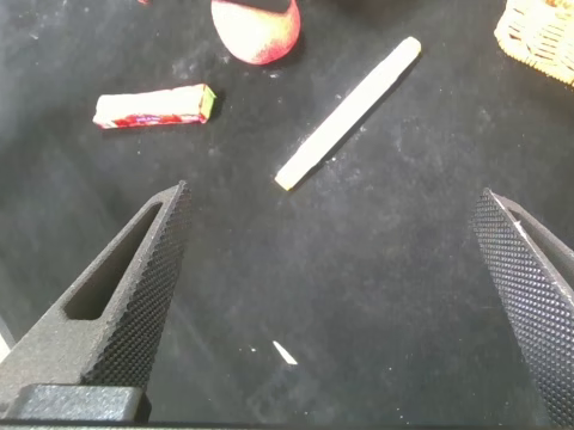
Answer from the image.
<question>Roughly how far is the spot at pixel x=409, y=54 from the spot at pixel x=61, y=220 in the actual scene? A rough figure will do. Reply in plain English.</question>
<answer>~14 inches</answer>
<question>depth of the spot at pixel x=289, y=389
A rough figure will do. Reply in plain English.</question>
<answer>Estimated at 11 inches.</answer>
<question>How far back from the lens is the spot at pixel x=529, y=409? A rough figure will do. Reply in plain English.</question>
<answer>Approximately 9 inches.</answer>
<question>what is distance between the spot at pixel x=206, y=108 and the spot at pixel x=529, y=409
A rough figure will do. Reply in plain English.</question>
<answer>They're about 13 inches apart.</answer>
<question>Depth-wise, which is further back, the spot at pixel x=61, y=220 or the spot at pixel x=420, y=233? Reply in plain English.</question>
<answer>The spot at pixel x=61, y=220 is further away.</answer>
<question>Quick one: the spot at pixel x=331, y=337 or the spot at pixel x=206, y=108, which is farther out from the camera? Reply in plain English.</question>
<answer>Farther: the spot at pixel x=206, y=108</answer>
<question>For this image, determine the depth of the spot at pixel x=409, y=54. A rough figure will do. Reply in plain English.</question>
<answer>It's about 12 inches away.</answer>
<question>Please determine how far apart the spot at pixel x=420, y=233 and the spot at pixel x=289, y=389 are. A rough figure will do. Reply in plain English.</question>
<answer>It comes to 6 inches.</answer>
